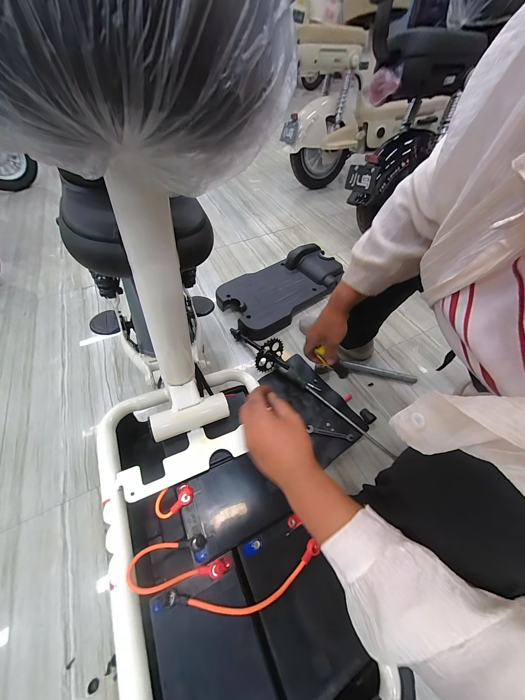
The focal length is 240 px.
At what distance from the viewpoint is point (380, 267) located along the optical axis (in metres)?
0.378

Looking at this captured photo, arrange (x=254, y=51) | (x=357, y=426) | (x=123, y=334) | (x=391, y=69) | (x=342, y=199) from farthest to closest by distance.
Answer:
(x=342, y=199)
(x=391, y=69)
(x=357, y=426)
(x=123, y=334)
(x=254, y=51)

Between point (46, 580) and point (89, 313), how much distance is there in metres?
0.747

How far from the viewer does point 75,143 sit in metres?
0.110

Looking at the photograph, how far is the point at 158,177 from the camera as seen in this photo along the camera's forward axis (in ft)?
0.462

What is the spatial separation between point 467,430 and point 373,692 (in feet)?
0.965

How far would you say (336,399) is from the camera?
692 mm

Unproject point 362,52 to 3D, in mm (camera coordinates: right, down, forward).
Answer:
(536, -1588, 1295)

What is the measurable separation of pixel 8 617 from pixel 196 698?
517 millimetres

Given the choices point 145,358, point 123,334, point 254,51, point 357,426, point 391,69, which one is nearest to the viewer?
point 254,51

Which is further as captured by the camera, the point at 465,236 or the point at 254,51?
the point at 465,236

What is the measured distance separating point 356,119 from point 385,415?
1.722m

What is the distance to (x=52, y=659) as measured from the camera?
42.7 centimetres

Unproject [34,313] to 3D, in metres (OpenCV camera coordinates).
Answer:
(-0.881, -0.141, 0.937)

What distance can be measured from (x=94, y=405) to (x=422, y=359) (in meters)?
0.997

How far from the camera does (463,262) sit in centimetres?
23.8

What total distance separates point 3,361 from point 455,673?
1.224 meters

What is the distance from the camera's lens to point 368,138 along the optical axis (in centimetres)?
148.9

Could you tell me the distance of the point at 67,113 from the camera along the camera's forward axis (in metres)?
0.098

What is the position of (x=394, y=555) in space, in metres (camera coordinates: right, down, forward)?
(0.113, 0.175, 0.207)

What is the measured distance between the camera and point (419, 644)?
6.88 inches

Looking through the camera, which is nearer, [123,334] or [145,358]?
[145,358]

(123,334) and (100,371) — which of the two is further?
(100,371)
